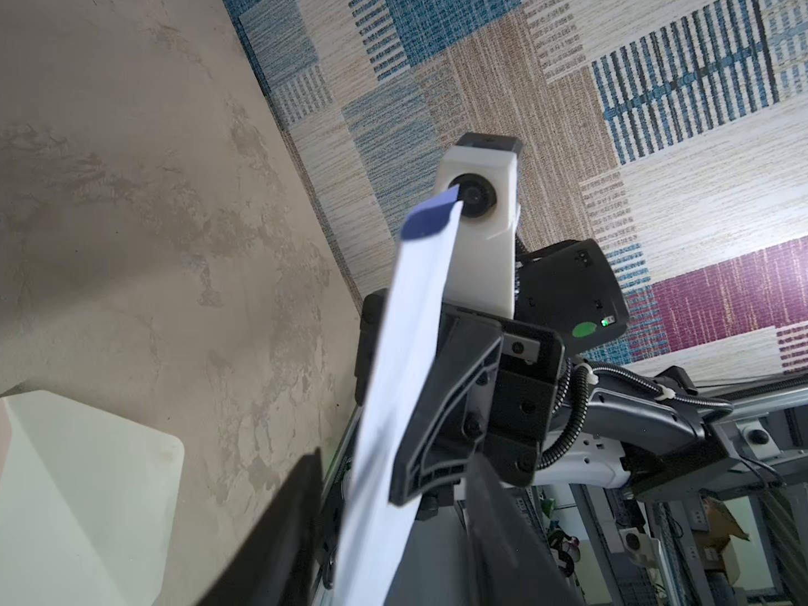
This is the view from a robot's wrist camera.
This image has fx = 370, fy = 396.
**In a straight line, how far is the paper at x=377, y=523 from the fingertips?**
2.0 cm

